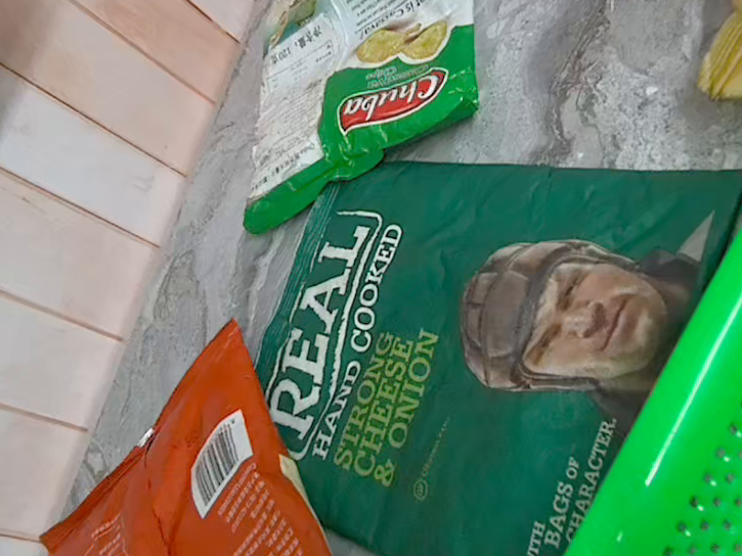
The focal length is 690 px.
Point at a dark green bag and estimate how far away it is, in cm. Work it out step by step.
Position in the image: (486, 308)
Edges: (361, 543), (549, 168)
Apparent size = sqrt((549 - 361)^2 + (543 - 168)^2) = 419 px
True size ≈ 19.1 cm
Depth = focal length * true size / apparent size = 690 * 19.1 / 419 = 31.5 cm
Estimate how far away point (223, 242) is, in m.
0.48
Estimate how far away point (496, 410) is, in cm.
30.4
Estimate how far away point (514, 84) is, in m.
0.40
